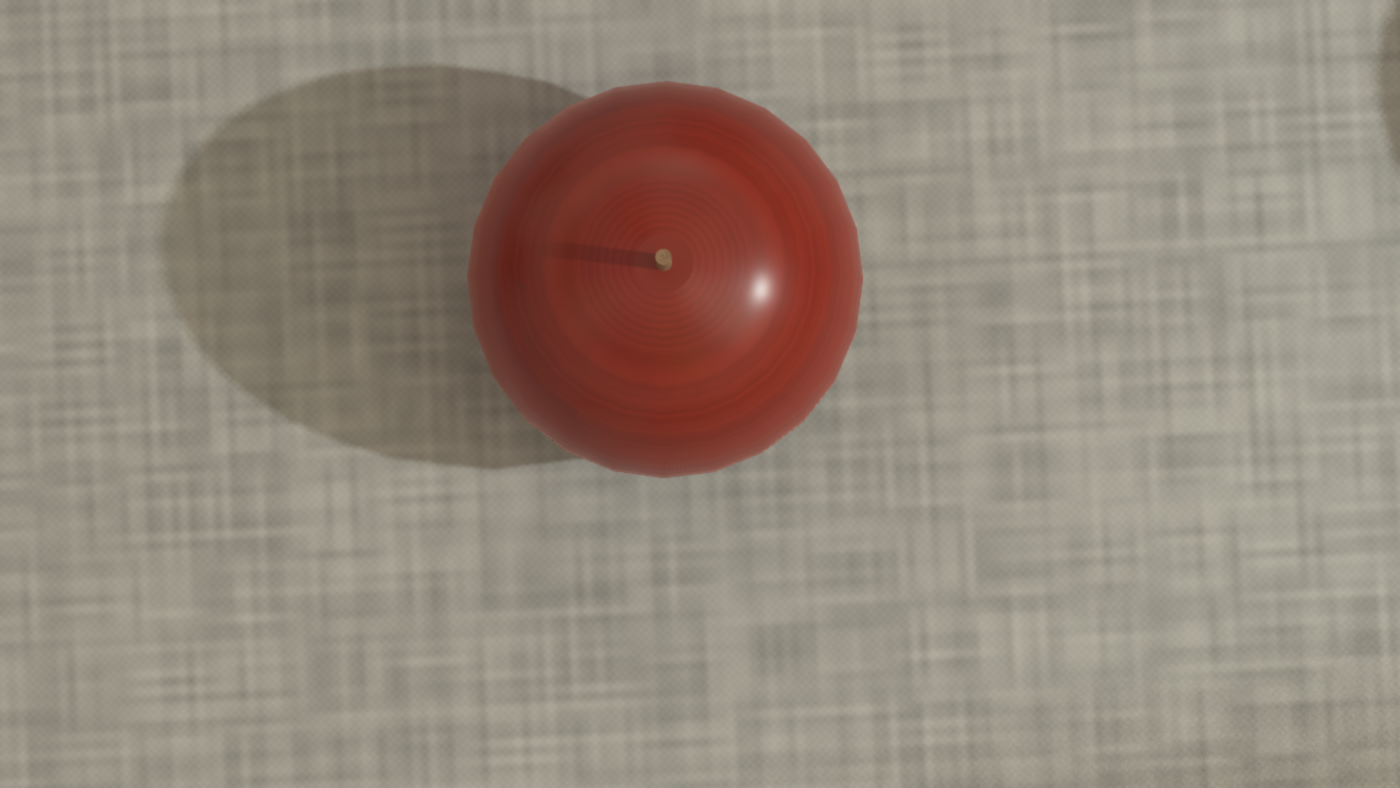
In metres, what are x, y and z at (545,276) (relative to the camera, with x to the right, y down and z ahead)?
(-0.024, -0.019, 0.896)

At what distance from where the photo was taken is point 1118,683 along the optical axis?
0.946m

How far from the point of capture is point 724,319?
89.2 centimetres

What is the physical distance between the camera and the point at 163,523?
37.31 inches

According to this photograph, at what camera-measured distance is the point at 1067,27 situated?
95.3 cm

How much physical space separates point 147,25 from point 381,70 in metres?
0.040

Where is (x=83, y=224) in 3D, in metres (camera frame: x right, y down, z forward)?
(-0.103, -0.028, 0.951)

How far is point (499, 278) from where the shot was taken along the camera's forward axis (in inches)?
35.54

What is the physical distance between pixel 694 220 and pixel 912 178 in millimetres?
70

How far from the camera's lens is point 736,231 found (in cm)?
89.3

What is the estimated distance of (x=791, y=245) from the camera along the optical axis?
0.897 metres

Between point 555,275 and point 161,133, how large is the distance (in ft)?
0.302

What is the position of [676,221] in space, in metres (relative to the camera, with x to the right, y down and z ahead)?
(-0.004, -0.027, 0.892)

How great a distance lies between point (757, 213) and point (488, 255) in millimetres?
45

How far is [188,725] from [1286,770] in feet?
0.601

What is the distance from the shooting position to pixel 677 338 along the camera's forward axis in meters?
0.892

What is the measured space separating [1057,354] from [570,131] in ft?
0.323

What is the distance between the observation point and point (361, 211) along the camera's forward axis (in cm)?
95.1
